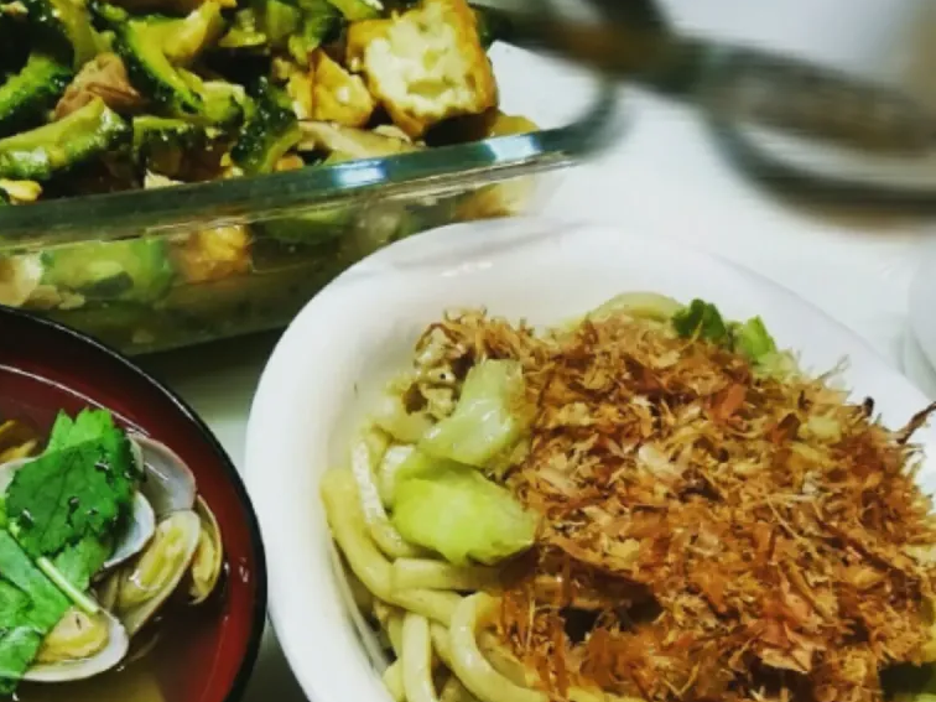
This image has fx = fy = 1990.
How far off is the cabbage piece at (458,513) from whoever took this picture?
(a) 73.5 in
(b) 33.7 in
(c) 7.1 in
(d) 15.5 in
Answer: (d)
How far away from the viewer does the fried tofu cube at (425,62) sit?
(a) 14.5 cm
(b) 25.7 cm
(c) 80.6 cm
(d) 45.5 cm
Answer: (d)
